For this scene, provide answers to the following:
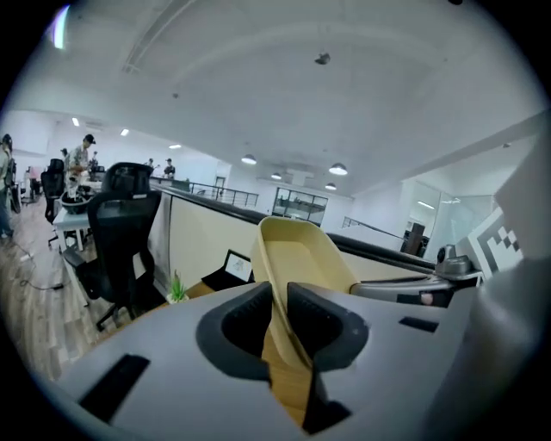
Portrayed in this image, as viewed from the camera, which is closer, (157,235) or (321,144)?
(157,235)

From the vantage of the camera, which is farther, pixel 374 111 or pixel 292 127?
pixel 292 127

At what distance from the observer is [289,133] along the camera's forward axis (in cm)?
367.0

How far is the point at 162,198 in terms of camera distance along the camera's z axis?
736 millimetres

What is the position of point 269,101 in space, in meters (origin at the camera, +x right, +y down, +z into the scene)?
(-0.209, -2.819, 2.503)

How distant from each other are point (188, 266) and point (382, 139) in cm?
456.4

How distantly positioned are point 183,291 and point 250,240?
0.988 feet

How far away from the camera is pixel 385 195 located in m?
2.952

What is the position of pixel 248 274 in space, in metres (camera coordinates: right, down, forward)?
(-0.121, 0.231, 0.505)

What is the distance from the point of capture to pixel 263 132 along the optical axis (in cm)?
380.5

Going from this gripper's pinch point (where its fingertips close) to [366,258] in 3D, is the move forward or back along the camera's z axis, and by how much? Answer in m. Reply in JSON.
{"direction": "forward", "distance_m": 0.285}

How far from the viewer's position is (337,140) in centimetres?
338.9

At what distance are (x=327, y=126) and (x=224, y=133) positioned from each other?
330.9cm

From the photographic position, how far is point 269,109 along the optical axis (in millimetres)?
2797

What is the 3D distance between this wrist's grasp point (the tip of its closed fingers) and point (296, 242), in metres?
0.085

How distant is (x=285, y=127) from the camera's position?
11.245 feet

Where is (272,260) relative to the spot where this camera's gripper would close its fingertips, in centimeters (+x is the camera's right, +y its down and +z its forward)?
(-1.4, -0.3, 4.2)

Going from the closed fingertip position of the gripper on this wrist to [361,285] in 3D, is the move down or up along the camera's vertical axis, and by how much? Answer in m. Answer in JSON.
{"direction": "down", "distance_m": 0.021}

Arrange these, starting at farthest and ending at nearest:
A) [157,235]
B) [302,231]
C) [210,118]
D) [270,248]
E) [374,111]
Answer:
[210,118]
[374,111]
[157,235]
[302,231]
[270,248]

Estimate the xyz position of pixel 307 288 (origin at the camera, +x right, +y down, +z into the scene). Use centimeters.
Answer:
(2.3, 5.5, 9.3)

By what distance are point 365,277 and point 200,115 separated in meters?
4.515

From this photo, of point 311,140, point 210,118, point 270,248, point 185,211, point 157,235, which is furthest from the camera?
point 311,140

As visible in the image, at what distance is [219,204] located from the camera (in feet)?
2.009

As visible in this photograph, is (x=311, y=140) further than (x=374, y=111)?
Yes

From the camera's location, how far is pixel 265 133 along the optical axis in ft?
12.583

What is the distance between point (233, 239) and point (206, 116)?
13.713ft

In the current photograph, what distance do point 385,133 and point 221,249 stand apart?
4189 mm
